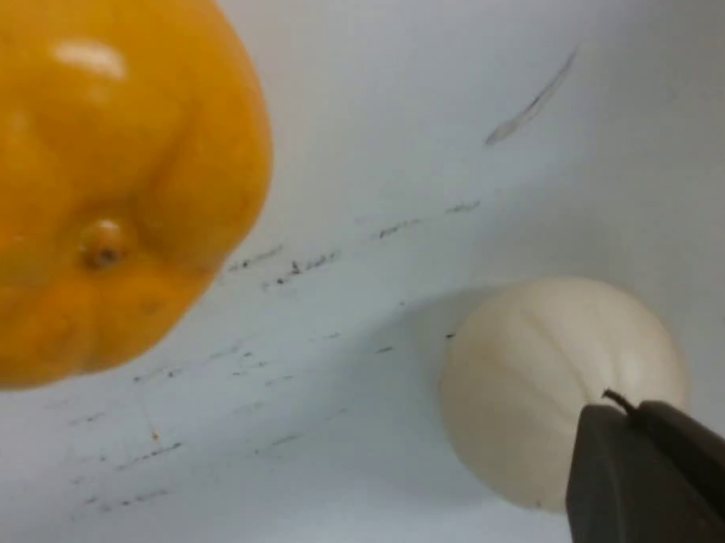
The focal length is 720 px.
How far from pixel 439,88 is pixel 346,412?
(A) 8 centimeters (B) 17 centimeters
Answer: A
Checking: how far is pixel 235,302 from pixel 206,222?
(A) 5 centimeters (B) 2 centimeters (C) 3 centimeters
Answer: A
Measured from the camera, is pixel 346,412 farther than pixel 206,222?
(A) No (B) Yes
Answer: B
How much distance separates the camera from pixel 302,383?
(A) 28 centimeters (B) 17 centimeters
Answer: B
Estimate how far from the lens pixel 451,277 is.
(A) 17 centimeters (B) 27 centimeters (C) 43 centimeters
Answer: A
